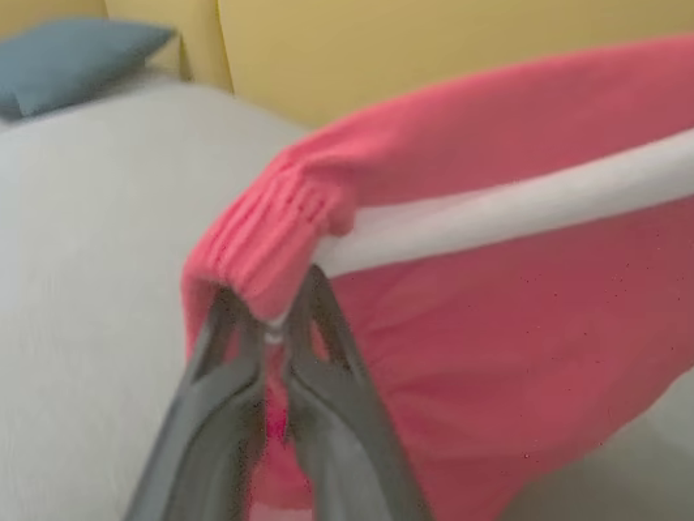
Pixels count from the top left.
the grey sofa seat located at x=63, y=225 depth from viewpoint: 72.4 centimeters
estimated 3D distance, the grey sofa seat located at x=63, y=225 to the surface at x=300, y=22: 53.5 centimeters
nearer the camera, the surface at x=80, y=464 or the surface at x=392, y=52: the surface at x=80, y=464
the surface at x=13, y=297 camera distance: 61.1 centimeters
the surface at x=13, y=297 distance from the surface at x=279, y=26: 70.5 centimeters
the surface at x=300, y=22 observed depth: 103.2 centimeters
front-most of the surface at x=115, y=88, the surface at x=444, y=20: the surface at x=444, y=20
